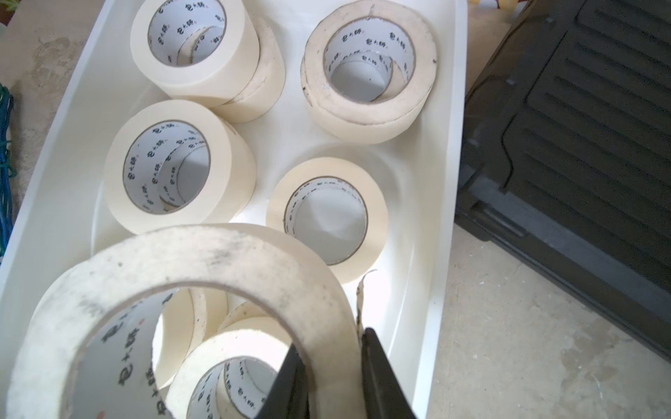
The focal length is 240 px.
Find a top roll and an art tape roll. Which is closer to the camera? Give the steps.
Top roll: at (206, 77), depth ≈ 21.6 cm
Art tape roll: at (327, 205), depth ≈ 26.1 cm
Comparison: 21.6 < 26.1
Closer: top roll
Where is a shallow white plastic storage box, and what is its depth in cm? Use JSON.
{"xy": [66, 224], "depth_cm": 21.2}
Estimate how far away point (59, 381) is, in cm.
7.1
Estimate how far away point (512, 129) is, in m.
0.185
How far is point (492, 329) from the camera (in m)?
0.232
